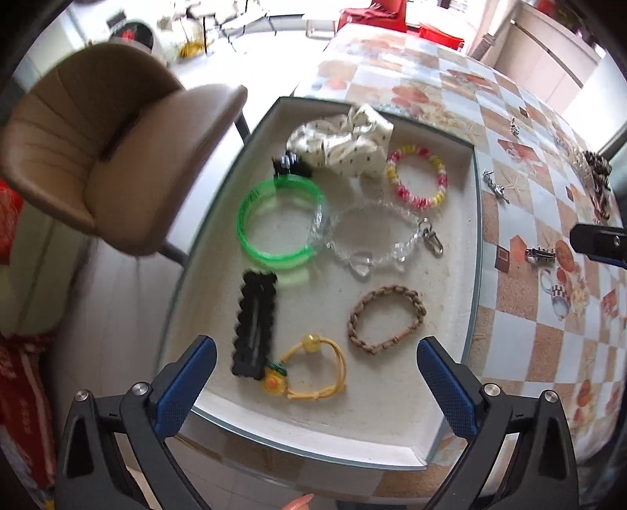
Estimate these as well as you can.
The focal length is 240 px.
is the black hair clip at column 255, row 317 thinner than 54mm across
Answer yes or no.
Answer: yes
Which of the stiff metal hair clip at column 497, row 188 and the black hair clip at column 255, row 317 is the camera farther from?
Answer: the stiff metal hair clip
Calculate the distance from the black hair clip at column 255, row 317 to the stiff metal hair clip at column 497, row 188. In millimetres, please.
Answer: ~283mm
